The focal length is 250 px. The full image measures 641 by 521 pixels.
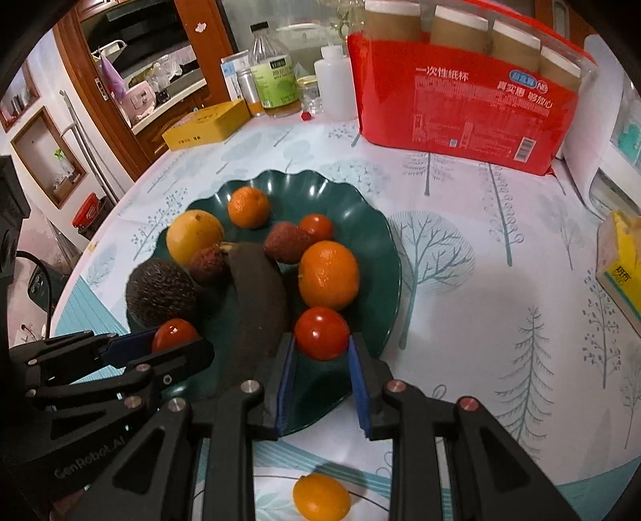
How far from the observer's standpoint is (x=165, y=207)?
0.964 ft

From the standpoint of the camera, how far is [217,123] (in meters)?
0.34

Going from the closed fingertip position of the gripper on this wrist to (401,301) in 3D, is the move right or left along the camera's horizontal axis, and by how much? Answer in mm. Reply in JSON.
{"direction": "right", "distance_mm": 56}

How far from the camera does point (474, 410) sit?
0.06 metres

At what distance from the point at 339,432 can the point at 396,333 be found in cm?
7.6

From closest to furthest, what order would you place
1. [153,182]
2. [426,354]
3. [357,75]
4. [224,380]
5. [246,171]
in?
[224,380] < [426,354] < [357,75] < [246,171] < [153,182]

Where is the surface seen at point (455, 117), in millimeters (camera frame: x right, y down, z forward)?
(145, -172, 195)

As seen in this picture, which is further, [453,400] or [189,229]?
[189,229]

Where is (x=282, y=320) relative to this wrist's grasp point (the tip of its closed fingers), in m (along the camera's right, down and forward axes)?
(-0.024, -0.010, 0.014)

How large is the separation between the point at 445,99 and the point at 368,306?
0.22 meters

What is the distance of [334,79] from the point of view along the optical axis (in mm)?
272

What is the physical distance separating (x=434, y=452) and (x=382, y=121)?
0.30m

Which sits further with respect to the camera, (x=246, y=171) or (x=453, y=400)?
(x=246, y=171)

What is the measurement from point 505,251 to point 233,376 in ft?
0.77

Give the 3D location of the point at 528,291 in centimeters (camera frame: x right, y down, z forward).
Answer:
(17.4, 1.3, 15.1)

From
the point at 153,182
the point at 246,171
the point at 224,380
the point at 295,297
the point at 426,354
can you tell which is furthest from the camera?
the point at 153,182

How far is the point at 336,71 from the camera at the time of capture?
25.9 cm

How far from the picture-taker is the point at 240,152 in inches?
12.86

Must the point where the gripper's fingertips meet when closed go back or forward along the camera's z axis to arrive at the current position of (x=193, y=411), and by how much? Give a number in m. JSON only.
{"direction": "back", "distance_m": 0.064}

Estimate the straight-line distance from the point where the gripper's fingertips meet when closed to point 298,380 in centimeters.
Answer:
3.7

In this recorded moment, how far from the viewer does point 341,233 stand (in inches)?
7.70

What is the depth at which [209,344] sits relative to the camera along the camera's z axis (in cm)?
12.5

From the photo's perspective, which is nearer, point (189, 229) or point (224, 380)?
point (224, 380)

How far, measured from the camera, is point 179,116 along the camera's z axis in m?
0.98

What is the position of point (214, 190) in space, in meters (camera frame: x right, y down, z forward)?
(-0.139, -0.110, 0.283)

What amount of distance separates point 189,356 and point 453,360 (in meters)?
0.16
